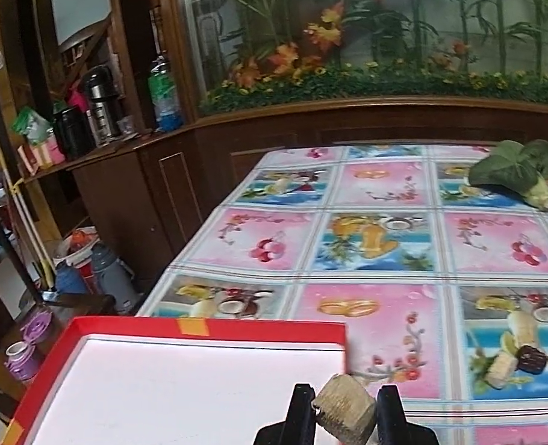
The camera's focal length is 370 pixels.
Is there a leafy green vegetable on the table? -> Yes, at the right side.
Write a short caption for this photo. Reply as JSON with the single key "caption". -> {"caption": "A gripper holding a small block above a table with a colorful patterned cloth"}
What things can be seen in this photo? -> In view are a black gripper with a small block, a white board or tray with a red border, a patterned tablecloth, a leafy green vegetable, two small cubes, some bottles and flasks, and a planted display behind glass.
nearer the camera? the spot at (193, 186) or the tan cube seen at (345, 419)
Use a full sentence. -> Looking at the spot at (193, 186) and the tan cube seen at (345, 419), the camera sits closer to the tan cube seen at (345, 419).
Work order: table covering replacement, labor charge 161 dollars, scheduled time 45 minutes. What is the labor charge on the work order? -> The labor charge is 161 dollars.
